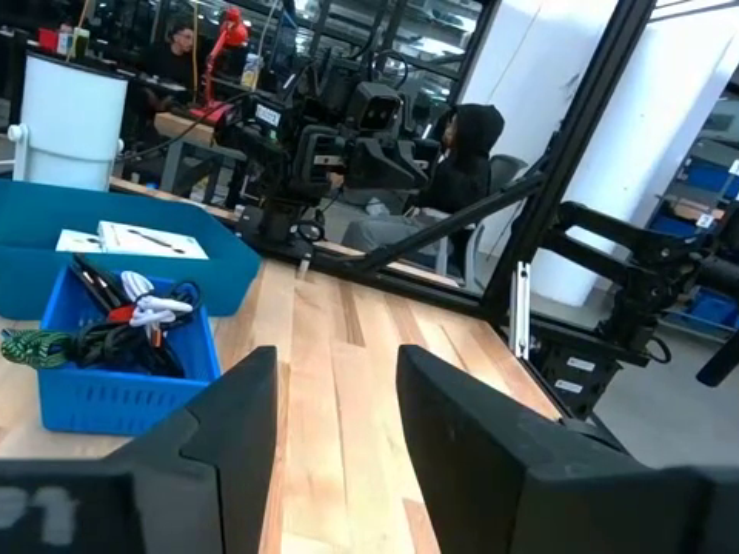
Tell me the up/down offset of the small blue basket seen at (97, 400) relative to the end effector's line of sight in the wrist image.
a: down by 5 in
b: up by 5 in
a: down by 5 in
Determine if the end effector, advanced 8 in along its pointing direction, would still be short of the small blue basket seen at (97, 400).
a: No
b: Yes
a: No
